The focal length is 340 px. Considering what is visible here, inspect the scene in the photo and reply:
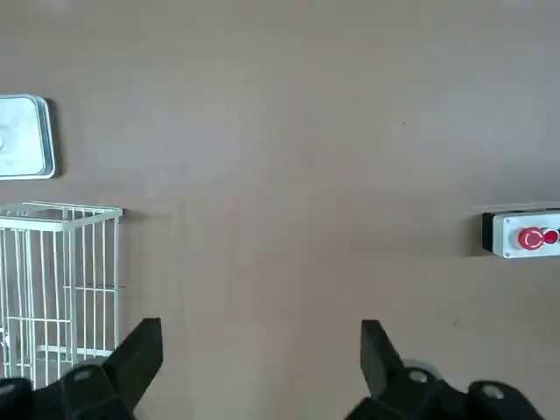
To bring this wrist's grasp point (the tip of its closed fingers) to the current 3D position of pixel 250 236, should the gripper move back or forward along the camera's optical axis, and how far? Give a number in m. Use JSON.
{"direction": "forward", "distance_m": 0.489}

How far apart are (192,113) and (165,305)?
37.5cm

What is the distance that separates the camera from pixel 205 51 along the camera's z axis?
603 millimetres

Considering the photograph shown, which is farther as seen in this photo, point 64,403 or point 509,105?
point 509,105

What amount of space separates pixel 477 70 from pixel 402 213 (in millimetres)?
281

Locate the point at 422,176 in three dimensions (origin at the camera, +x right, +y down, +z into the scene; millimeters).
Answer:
(258, -71, 621)

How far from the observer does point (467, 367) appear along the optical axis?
2.186ft

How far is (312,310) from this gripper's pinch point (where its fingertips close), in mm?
527

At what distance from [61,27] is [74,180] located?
27.4 centimetres

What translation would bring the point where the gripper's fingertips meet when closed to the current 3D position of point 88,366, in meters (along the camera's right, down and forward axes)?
(-0.050, -0.005, -0.054)

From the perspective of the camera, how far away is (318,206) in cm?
63.4

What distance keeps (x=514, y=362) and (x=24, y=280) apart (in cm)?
98.2

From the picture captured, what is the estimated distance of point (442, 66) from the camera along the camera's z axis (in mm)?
594

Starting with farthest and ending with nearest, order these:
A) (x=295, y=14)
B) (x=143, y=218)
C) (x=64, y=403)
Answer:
(x=143, y=218)
(x=295, y=14)
(x=64, y=403)

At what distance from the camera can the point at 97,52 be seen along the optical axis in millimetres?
609

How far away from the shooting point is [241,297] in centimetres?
66.2

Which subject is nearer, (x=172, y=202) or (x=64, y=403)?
(x=64, y=403)

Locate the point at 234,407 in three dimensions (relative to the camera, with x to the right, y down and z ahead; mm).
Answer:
(-98, 396, 694)

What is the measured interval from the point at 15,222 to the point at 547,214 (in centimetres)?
81.8

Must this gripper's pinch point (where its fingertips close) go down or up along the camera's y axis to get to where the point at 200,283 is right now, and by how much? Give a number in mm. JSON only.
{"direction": "down", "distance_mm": 82}

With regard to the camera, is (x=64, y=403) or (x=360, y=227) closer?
(x=64, y=403)

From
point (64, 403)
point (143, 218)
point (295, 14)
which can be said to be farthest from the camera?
point (143, 218)

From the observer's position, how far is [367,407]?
7.6 centimetres

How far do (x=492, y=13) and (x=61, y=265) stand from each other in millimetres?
914

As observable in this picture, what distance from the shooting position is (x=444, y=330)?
2.158 ft

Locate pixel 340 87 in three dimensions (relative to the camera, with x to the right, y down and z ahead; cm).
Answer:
(10.6, -22.8, 60.4)

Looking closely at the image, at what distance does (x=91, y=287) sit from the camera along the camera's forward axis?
664mm
